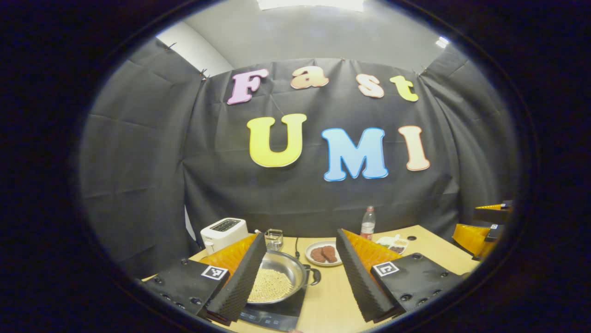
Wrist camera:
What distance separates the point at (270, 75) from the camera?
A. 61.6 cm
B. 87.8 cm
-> B.
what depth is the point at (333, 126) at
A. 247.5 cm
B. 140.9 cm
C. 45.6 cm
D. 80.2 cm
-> D.
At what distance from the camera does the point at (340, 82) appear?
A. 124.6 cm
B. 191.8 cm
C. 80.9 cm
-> C.
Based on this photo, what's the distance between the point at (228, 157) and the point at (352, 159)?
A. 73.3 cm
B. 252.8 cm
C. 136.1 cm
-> A.
